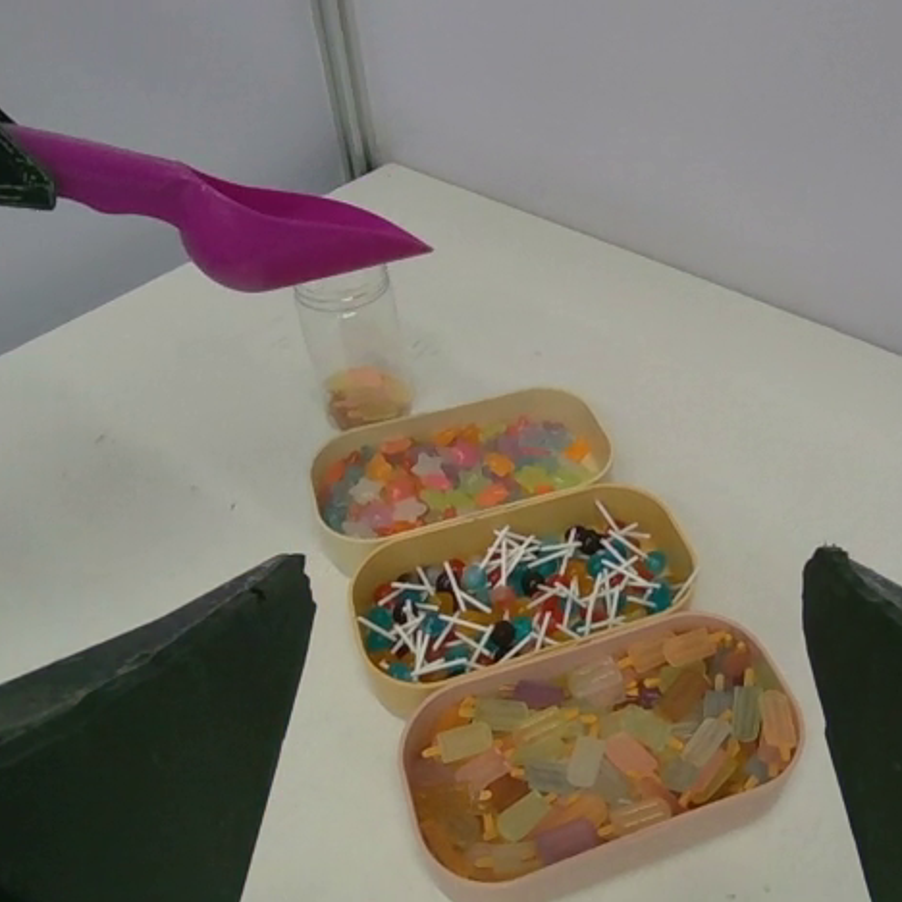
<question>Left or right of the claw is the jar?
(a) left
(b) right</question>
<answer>a</answer>
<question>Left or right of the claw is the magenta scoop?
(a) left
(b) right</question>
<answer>a</answer>
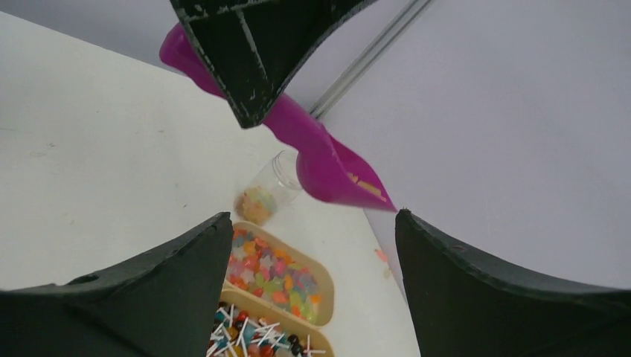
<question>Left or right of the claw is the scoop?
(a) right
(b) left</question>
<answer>a</answer>
